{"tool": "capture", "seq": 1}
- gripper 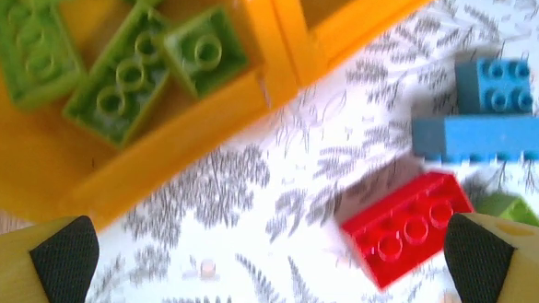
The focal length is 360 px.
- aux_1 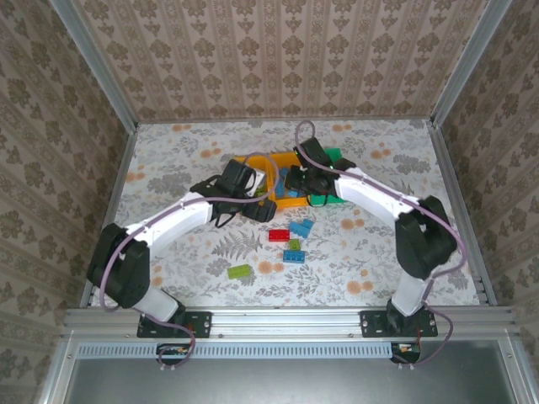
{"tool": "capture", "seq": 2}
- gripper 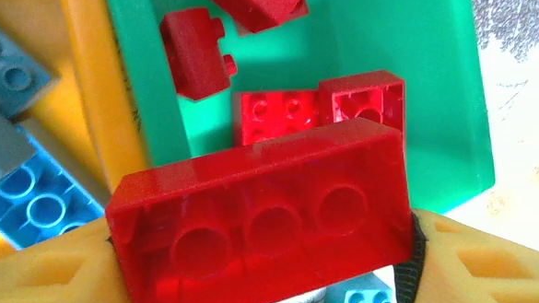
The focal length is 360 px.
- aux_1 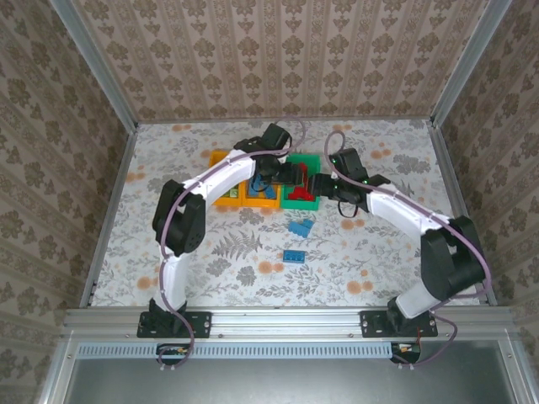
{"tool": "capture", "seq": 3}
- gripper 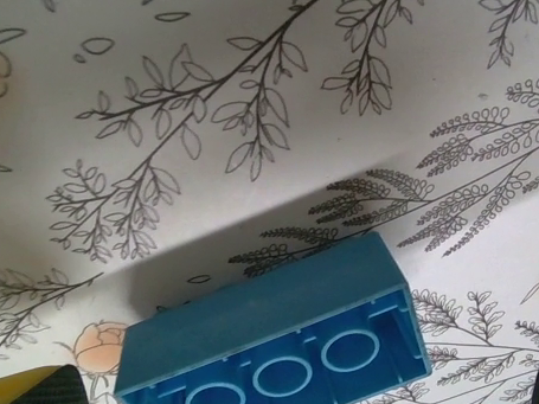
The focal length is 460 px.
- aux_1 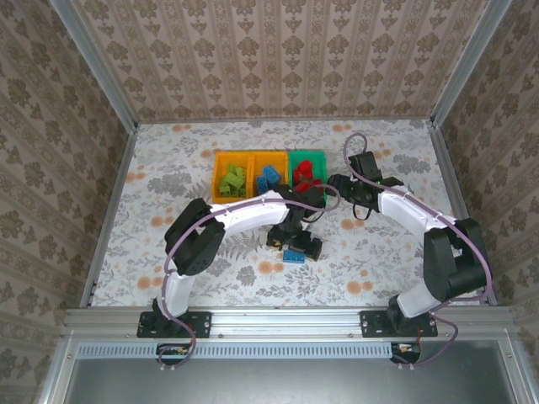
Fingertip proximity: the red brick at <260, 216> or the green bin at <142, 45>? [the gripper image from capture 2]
red brick
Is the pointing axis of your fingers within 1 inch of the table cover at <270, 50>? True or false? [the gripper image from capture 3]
False
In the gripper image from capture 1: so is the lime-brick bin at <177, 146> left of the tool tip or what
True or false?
True
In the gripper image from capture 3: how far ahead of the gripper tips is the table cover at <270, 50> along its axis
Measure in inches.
0.9
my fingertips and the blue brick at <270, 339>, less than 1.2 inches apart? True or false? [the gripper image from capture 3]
True
